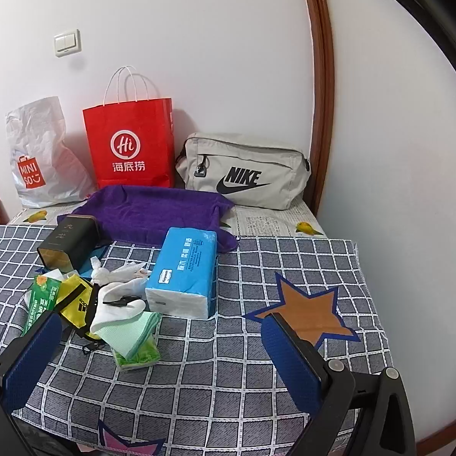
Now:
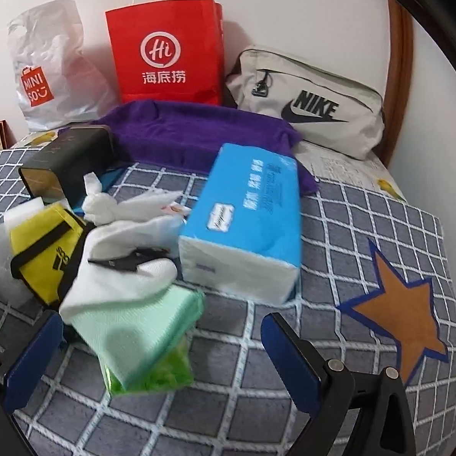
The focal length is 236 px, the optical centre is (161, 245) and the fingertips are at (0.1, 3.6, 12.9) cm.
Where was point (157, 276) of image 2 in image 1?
[136, 307]
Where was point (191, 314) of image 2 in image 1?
[153, 322]
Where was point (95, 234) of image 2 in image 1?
[103, 290]
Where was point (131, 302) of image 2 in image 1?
[125, 320]
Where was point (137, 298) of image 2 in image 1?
[128, 318]
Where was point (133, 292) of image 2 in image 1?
[126, 315]
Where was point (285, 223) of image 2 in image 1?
[199, 275]
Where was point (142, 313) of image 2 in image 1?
[131, 325]
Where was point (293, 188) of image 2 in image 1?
[209, 253]
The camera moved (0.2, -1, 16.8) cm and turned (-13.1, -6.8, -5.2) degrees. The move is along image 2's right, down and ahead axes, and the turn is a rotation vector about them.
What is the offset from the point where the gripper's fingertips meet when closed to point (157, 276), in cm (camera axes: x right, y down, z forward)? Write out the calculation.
Match in image 1: (136, 307)
Lens distortion: too large to triangulate
Depth ≈ 14.2 cm
Right of the camera = (x - centre x) × depth / focal length = (157 - 161) × 14.2 / 236 = -0.2 cm
Down from the camera = (y - centre y) × depth / focal length = (276 - 245) × 14.2 / 236 = 1.9 cm
Offset = (right, down, depth) - fingertips = (-0.2, 1.9, 14.2) - (0.1, 3.6, 12.9) = (-0.3, -1.7, 1.3) cm
If I closed now, would that point be between the fingertips? no
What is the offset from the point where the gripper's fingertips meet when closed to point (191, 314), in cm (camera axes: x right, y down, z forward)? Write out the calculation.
Match in image 1: (153, 322)
Lens distortion: small
Corrected for the turn = (153, 322) rotated by (13.1, 6.8, 5.2) degrees = (177, 266)
Disparity in y = 266 - 314 = -48 px
Pixels from centre = 266 - 245 = 21 px
Depth = (focal length × move down - pixels from centre × move ahead) / disparity = (236 × (-1) - 21 × 16.8) / (-48) = (-236 - 352.8) / (-48) = -588.8 / (-48) = 12.3 cm
Right of the camera = (x - centre x) × depth / focal length = (191 - 161) × 12.3 / 236 = 1.6 cm
Down from the camera = (y - centre y) × depth / focal length = (314 - 245) × 12.3 / 236 = 3.6 cm
Offset = (right, down, depth) - fingertips = (1.6, 3.6, 12.3) - (0.1, 3.6, 12.9) = (1.5, 0.0, -0.6) cm
If I closed now, would that point be between the fingertips? yes
